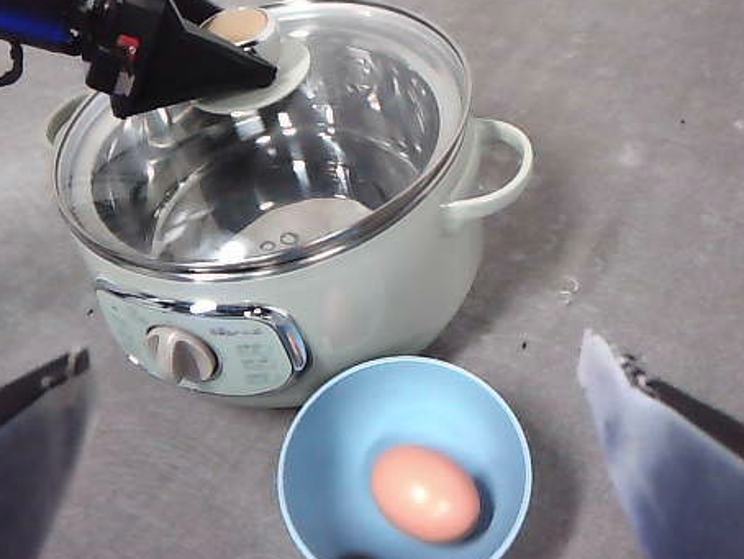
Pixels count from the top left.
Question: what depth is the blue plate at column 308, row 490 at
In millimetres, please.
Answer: around 372mm

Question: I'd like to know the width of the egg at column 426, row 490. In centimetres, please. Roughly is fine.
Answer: around 5cm

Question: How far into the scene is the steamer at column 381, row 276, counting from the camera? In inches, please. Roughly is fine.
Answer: around 14in

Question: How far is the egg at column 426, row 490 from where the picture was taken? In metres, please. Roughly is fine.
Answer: around 0.36m

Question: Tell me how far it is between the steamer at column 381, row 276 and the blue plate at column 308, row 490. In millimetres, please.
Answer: around 114mm

